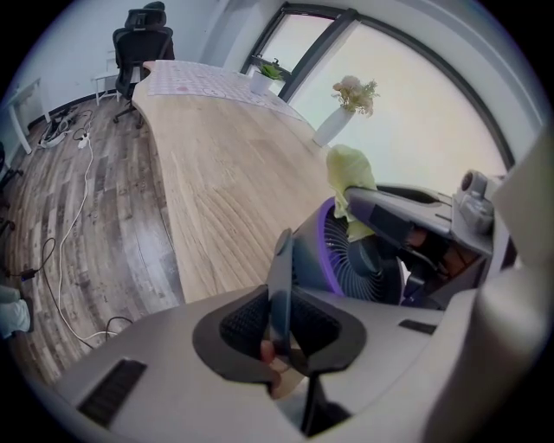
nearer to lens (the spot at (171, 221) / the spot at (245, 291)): the spot at (245, 291)
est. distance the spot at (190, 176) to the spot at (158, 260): 76.1 centimeters
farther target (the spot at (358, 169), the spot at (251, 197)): the spot at (251, 197)
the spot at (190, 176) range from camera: 15.3 centimeters
